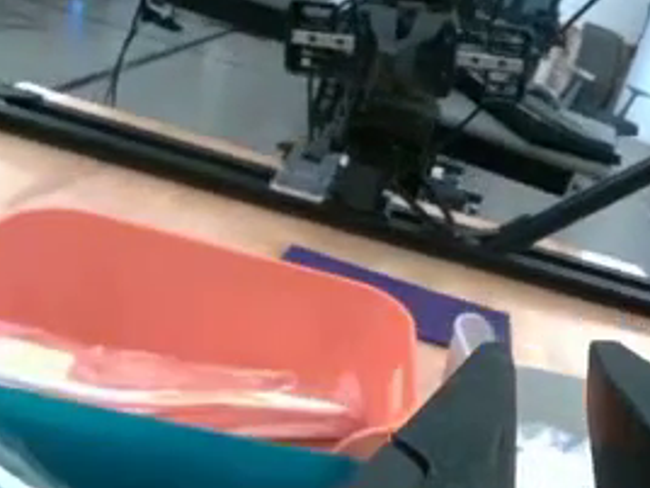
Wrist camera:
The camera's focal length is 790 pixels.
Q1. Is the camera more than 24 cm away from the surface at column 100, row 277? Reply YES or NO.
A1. YES

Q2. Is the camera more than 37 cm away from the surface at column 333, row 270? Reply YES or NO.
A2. YES

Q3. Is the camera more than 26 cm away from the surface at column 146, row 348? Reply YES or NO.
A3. YES

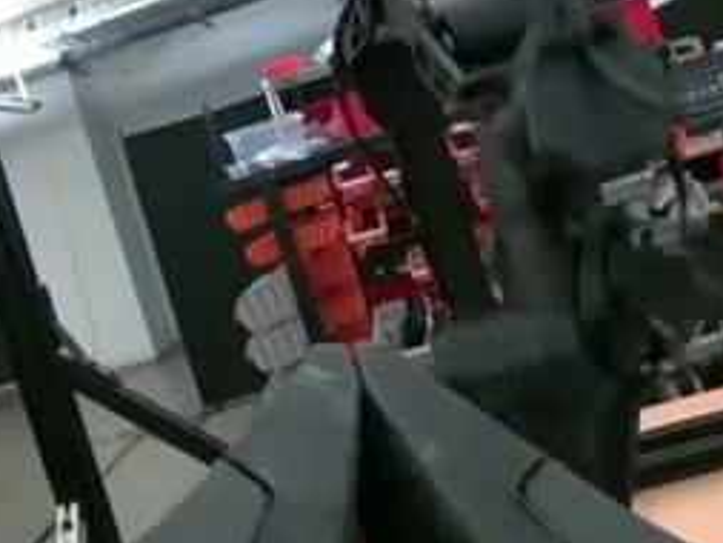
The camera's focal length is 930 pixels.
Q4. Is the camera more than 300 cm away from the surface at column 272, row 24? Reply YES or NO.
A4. YES

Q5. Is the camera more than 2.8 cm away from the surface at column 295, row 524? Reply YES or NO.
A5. YES

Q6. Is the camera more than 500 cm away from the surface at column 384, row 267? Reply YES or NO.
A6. NO

